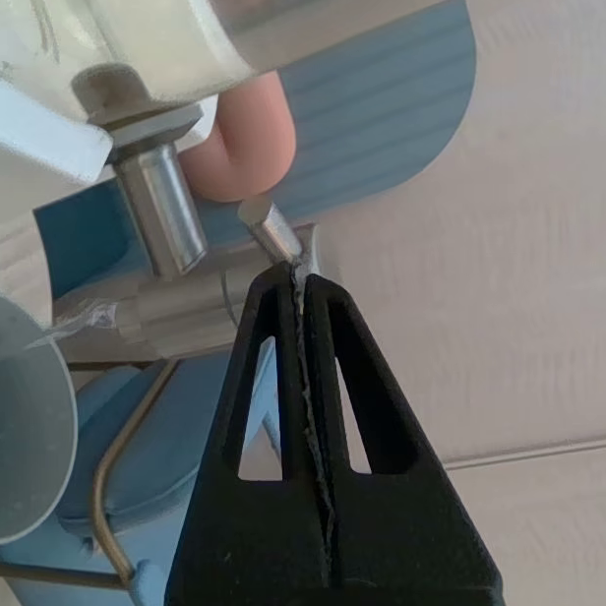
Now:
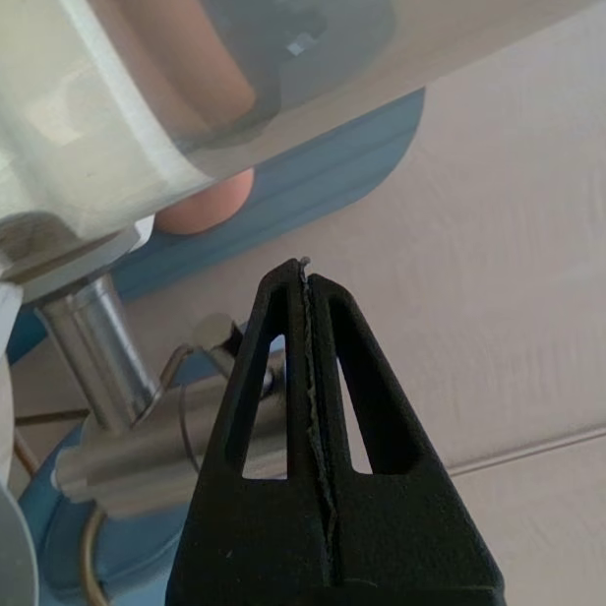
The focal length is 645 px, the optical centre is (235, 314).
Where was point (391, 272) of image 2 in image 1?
[419, 262]
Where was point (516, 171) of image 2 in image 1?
[554, 175]
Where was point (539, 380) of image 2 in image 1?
[553, 383]
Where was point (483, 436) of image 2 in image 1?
[491, 432]
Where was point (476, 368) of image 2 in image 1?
[492, 365]
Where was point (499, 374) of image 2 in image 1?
[513, 373]
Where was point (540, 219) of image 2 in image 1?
[572, 225]
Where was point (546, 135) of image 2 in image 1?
[588, 142]
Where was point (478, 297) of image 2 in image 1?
[502, 295]
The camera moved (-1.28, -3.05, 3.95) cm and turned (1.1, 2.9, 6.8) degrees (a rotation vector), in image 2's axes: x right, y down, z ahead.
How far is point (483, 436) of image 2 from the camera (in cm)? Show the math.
In image 1: (491, 432)
Lens distortion: small
With the camera's turn undone = (491, 432) rotated by (-1.1, -2.9, -6.8) degrees = (467, 414)
Disparity in y = 414 - 436 = -22 px
Pixels from centre = 414 - 314 = 100 px
Depth = (focal length * move down - pixels from centre * move ahead) / disparity = (645 * (-3.05) - 100 * 3.95) / (-22) = (-1967.25 - 395) / (-22) = -2362.25 / (-22) = 107.4 cm
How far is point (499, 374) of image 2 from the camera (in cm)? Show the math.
In image 1: (513, 373)
Lens distortion: small
With the camera's turn undone = (513, 373) rotated by (-1.1, -2.9, -6.8) degrees = (481, 353)
Disparity in y = 353 - 374 = -21 px
Pixels from centre = 353 - 314 = 39 px
Depth = (focal length * move down - pixels from centre * move ahead) / disparity = (645 * (-3.05) - 39 * 3.95) / (-21) = (-1967.25 - 154.05) / (-21) = -2121.3 / (-21) = 101.0 cm
